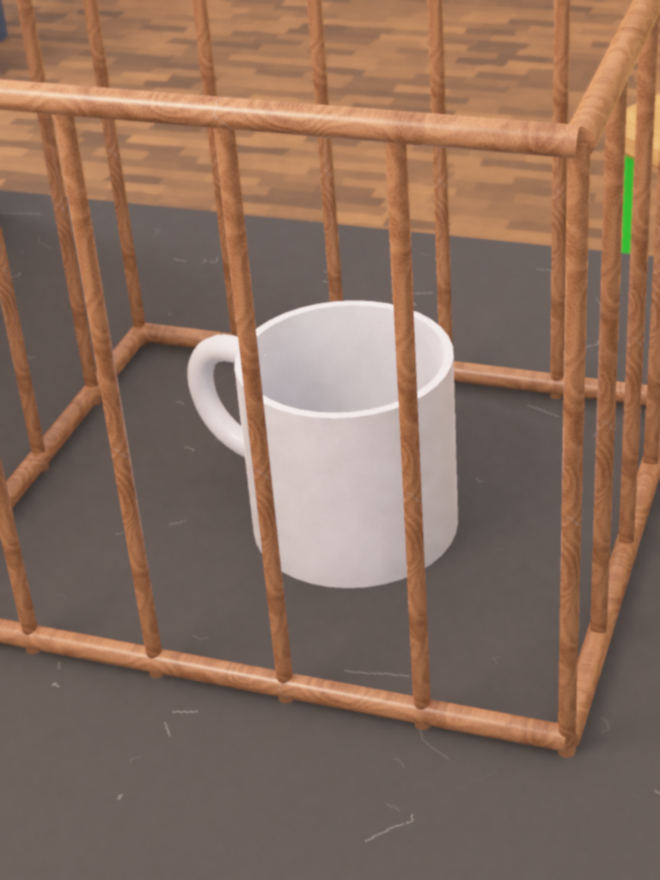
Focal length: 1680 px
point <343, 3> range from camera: 333 cm.
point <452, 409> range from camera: 61 cm.
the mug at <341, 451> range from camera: 58 cm.
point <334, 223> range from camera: 70 cm.
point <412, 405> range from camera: 48 cm.
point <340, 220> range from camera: 257 cm.
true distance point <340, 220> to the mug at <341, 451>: 202 cm.
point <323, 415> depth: 57 cm.
